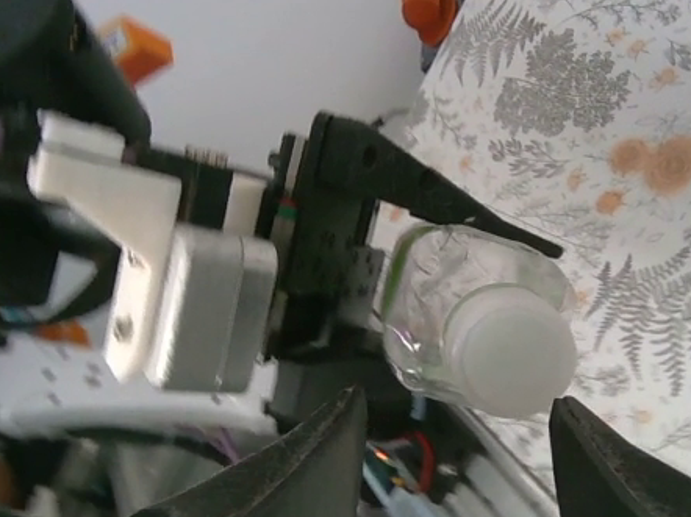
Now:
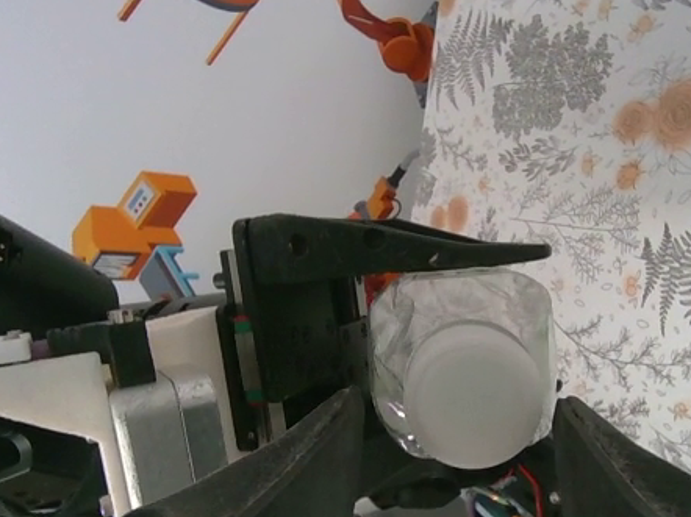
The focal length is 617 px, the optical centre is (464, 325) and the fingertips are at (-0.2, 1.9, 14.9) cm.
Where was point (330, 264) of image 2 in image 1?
[386, 188]
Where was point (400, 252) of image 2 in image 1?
[445, 202]
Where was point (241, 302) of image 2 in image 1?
[291, 188]
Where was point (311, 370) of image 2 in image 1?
[321, 278]
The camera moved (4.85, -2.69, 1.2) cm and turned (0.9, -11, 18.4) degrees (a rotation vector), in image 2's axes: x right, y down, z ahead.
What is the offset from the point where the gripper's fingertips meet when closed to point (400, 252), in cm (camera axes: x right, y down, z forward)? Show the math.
Same point in image 1: (445, 202)
Lens distortion: small
Without the rotation = (445, 202) rotated by (-0.9, 11, -18.4) degrees = (525, 205)
Parallax in x = 525 - 400 = 125 px
Pixels from centre = 525 - 464 = 61 px
Depth = (focal length · move right - pixels from centre · move ahead) / parallax = (617 · 4.85 - 61 · 1.2) / 125 = (2992.45 - 73.2) / 125 = 2919.25 / 125 = 23.4 cm
Right of the camera = (x - centre x) · depth / focal length = (400 - 464) · 23.4 / 617 = -2.4 cm
Down from the camera = (y - centre y) · depth / focal length = (252 - 325) · 23.4 / 617 = -2.8 cm
Offset = (right, down, depth) - fingertips = (-2.4, -2.8, 23.4) - (-0.2, 1.9, 14.9) = (-2.2, -4.7, 8.5) cm
Is that point where the fingertips would close? no
